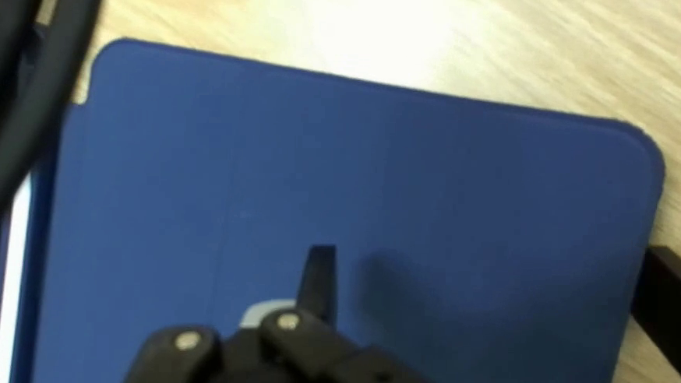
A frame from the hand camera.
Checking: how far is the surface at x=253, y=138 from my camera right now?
Around 0.186 m.
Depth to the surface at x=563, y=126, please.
That's 0.155 m.
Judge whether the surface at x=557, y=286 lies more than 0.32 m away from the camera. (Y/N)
N.
